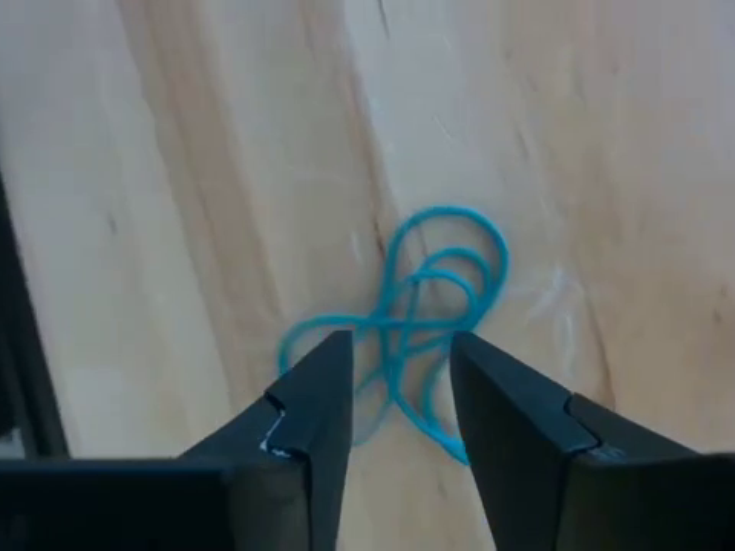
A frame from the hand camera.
1. Point (72,407): more than 7.3 centimetres from the lens or not?
(A) No (B) Yes
(B)
2. Compute the norm of the vector from point (115,291) to point (265,130).
(A) 12.0 centimetres (B) 7.8 centimetres (C) 18.3 centimetres (D) 27.9 centimetres
(B)
3. Tell me the distance from the viewpoint to point (62,124).
(A) 9.5 centimetres (B) 17.7 centimetres
(B)
4. For the log: distance between point (98,55) and point (62,124)?
(A) 6.1 centimetres (B) 2.8 centimetres
(B)
5. Now find how far point (72,407) is from point (101,100).
(A) 11.2 centimetres (B) 23.4 centimetres
(A)
6. camera to point (98,55) distance pls
(A) 17.2 centimetres (B) 36.7 centimetres
(A)
